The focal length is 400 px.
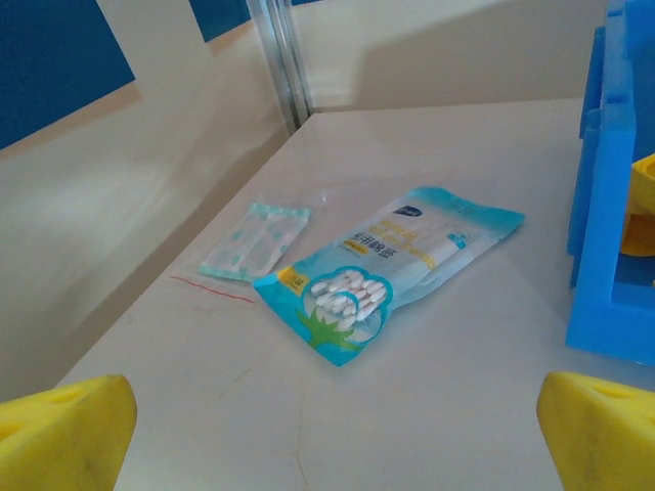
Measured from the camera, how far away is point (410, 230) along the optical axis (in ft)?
0.954

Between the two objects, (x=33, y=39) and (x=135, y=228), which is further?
(x=135, y=228)

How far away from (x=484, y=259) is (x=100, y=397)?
0.239 m

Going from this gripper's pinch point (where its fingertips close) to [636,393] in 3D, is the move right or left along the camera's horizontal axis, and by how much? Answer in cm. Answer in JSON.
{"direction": "right", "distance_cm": 5.8}

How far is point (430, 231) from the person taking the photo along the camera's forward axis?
287 millimetres

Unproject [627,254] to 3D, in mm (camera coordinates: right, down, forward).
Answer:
(179, 6, 238)

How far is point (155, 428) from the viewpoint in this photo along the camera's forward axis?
0.726ft

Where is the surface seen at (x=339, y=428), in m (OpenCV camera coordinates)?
(0.006, 0.091, 0.199)

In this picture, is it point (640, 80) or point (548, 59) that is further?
point (548, 59)

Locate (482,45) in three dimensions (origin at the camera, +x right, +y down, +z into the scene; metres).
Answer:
(0.177, -0.228, 0.456)

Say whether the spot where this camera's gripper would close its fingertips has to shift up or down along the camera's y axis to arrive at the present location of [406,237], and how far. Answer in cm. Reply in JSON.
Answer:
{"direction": "up", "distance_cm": 4.0}

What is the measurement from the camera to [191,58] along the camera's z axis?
0.411m

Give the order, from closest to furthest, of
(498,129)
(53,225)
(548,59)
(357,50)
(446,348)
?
(446,348)
(53,225)
(498,129)
(548,59)
(357,50)

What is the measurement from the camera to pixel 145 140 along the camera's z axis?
1.215 feet

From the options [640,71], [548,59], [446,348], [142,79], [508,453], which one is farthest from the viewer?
[548,59]

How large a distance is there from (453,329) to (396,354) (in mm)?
36

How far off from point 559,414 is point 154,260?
377 millimetres

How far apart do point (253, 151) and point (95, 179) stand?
22.2cm

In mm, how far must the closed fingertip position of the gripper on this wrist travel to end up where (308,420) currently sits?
126

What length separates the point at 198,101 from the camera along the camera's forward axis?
42.4 centimetres

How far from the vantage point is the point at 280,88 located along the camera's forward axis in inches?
21.68

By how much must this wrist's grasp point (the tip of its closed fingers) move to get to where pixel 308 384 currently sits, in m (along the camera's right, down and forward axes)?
(-0.012, 0.042, 0.129)

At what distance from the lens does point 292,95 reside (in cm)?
56.3

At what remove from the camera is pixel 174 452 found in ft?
0.681

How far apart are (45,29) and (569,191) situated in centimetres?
40.0

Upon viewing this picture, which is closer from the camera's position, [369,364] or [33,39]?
[369,364]

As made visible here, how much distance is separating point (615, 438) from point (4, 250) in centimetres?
34.1
